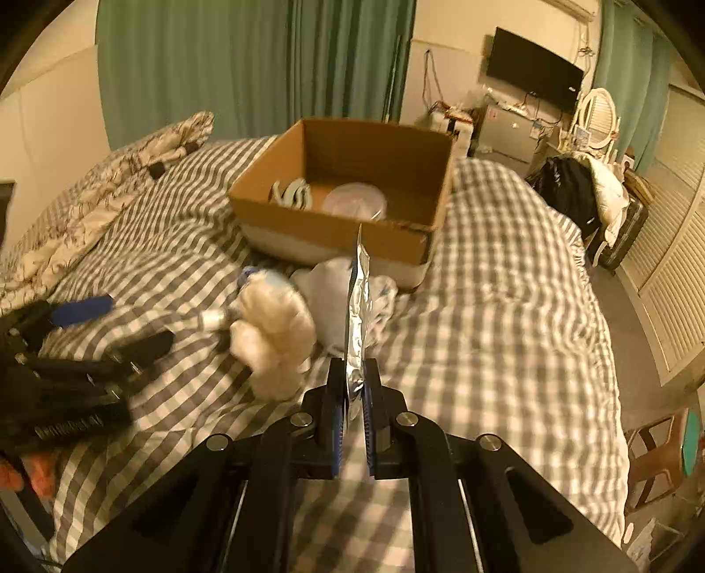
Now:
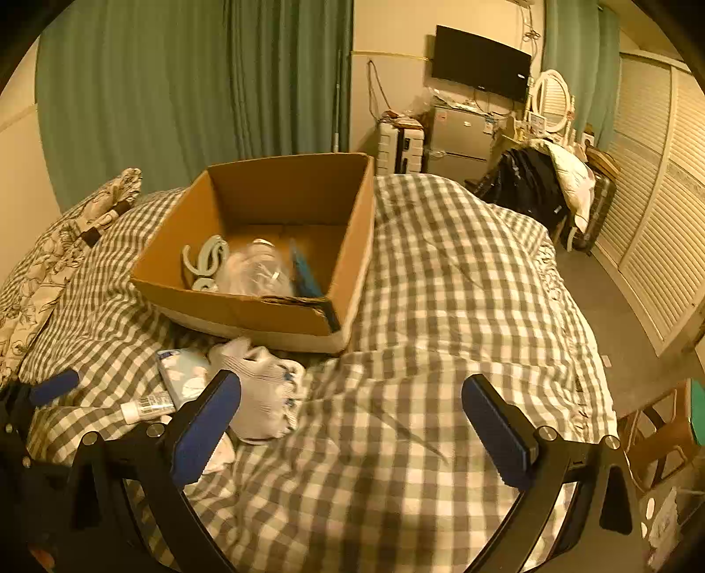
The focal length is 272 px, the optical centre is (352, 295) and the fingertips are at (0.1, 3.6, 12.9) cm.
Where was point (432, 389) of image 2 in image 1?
[498, 316]
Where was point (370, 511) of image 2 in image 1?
[458, 395]
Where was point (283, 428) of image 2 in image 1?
[370, 340]
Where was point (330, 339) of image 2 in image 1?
[415, 271]
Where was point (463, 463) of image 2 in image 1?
[522, 372]
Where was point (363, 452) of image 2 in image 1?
[445, 357]
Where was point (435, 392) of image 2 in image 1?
[500, 319]
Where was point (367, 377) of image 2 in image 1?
[442, 305]
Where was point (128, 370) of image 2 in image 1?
[209, 282]
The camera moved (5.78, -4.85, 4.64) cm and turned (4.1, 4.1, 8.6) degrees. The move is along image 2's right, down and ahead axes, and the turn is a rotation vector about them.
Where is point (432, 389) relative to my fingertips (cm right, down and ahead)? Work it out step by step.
Same point in image 1: (498, 316)
Lens distortion: too large to triangulate
Estimated depth ≈ 16.8 cm
Right of the camera ≈ 5.3 cm
Down from the camera ≈ 6.3 cm
From the fingertips = (right, down, depth) - fingertips = (5.3, 6.3, 16.8) - (0.1, 3.6, 12.9) = (5.2, 2.7, 3.9) cm
Between the fingers? no
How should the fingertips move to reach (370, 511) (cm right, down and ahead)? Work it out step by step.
Same point in image 1: (458, 395)
Lens distortion: too large to triangulate
Estimated depth ≈ 11.0 cm
Right of the camera ≈ 1.0 cm
Down from the camera ≈ 11.4 cm
From the fingertips = (right, down, depth) - fingertips = (1.0, 11.4, 11.0) - (0.1, 3.6, 12.9) = (0.9, 7.8, -1.9) cm
Between the fingers? no
